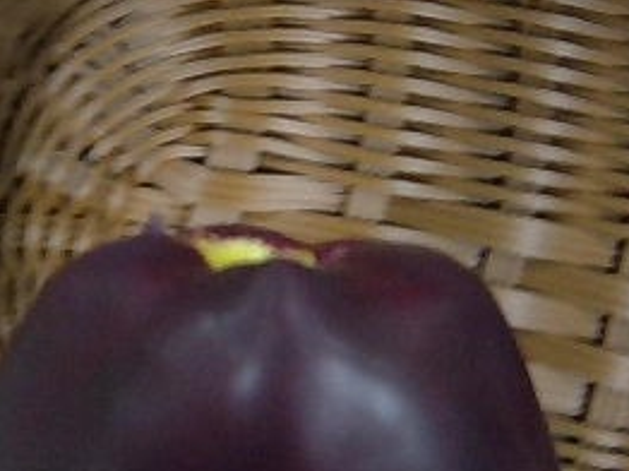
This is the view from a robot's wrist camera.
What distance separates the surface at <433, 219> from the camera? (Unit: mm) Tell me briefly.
The camera is separated from the surface at <433, 219> by 266 millimeters.
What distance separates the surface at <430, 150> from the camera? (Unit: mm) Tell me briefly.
The camera is separated from the surface at <430, 150> by 263 millimeters.
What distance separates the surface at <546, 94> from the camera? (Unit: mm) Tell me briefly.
The camera is separated from the surface at <546, 94> by 263 millimeters.
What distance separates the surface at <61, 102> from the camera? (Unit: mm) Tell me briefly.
The camera is separated from the surface at <61, 102> by 243 millimeters.
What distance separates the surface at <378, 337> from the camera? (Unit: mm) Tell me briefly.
The camera is separated from the surface at <378, 337> by 150 millimeters.
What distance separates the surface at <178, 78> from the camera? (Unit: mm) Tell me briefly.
The camera is separated from the surface at <178, 78> by 249 millimeters.
